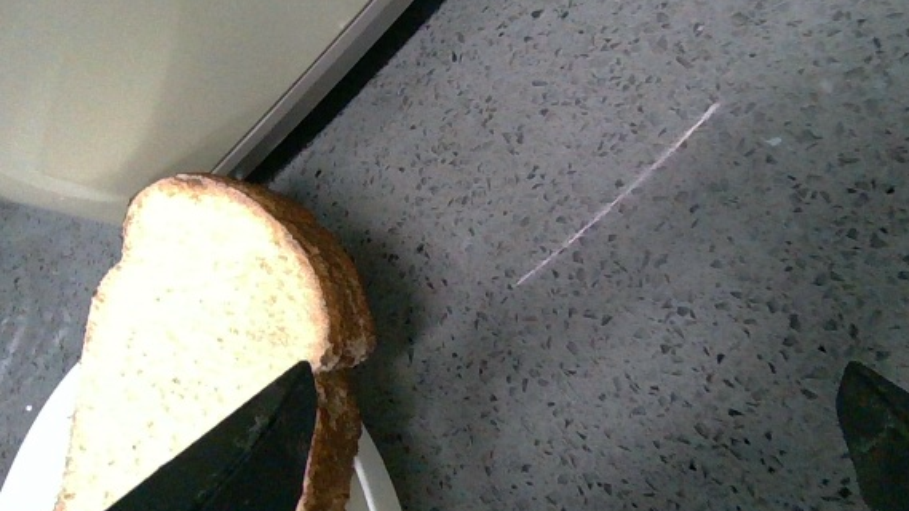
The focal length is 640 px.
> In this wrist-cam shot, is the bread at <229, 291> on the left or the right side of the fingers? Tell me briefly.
Left, judging by the image.
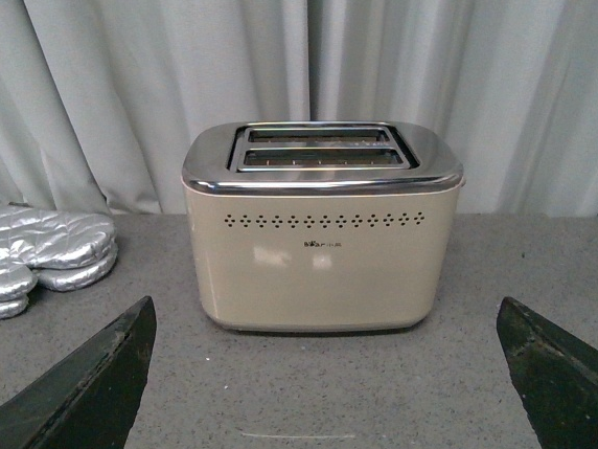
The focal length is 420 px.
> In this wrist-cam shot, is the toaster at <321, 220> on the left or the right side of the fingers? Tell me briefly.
Right, judging by the image.
